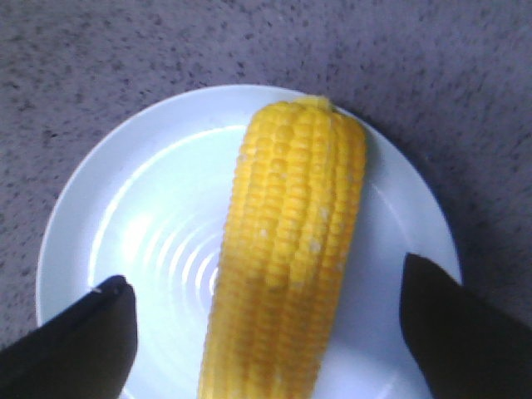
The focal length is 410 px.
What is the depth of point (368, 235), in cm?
18.4
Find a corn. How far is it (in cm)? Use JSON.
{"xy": [302, 158], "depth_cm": 14.5}
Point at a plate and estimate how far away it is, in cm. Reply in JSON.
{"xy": [139, 212], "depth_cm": 19.9}
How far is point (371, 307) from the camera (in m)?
0.184
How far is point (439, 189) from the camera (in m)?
0.182
